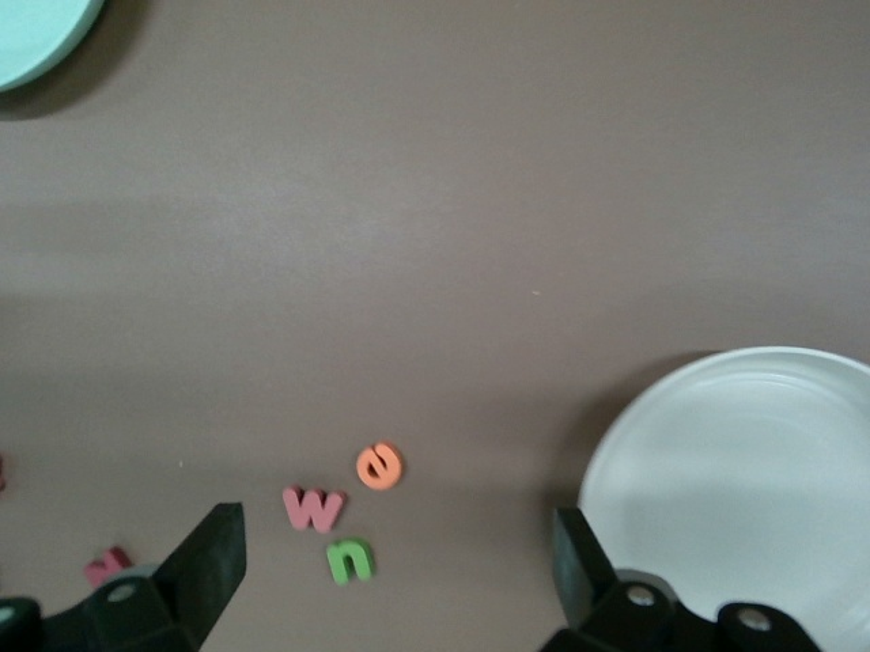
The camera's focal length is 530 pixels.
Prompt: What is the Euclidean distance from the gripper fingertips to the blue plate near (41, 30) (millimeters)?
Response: 361 mm

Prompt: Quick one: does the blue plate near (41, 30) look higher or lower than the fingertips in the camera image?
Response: higher

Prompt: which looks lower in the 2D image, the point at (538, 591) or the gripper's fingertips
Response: the point at (538, 591)

